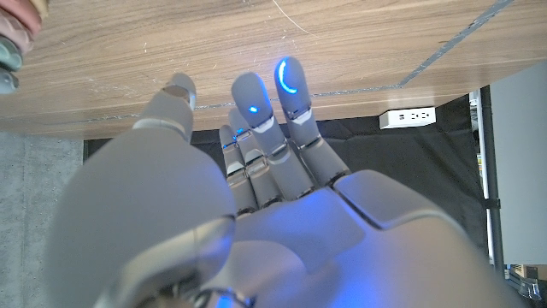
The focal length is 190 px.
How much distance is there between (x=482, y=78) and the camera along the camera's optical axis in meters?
0.40

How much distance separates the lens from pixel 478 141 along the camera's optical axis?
23.25 inches

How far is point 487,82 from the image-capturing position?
16.87 inches

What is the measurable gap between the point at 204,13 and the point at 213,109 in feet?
1.11

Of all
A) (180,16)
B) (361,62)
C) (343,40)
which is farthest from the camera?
(361,62)

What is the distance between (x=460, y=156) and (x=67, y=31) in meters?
0.94

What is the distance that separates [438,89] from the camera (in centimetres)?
45.3

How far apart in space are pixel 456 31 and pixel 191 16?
33.7 centimetres

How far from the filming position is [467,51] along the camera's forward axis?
30.3cm

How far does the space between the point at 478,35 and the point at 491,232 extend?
2.018 ft

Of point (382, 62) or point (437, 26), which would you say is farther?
point (382, 62)

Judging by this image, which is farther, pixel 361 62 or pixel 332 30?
pixel 361 62

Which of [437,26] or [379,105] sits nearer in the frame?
[437,26]

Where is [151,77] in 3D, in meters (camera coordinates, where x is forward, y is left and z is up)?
(0.340, 0.209, 0.133)

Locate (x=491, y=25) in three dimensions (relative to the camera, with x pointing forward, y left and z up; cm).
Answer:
(24.5, -28.4, 15.7)

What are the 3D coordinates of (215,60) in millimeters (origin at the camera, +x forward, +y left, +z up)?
(297, 83, 140)

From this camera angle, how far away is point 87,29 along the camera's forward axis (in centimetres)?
22.3

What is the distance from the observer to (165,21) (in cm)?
21.6

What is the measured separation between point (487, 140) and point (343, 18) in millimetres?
638

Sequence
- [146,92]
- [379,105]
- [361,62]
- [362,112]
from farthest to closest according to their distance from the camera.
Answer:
[362,112], [379,105], [146,92], [361,62]

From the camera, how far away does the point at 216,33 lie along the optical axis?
0.786 ft

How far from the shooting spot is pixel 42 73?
1.017ft

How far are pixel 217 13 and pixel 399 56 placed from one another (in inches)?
11.17
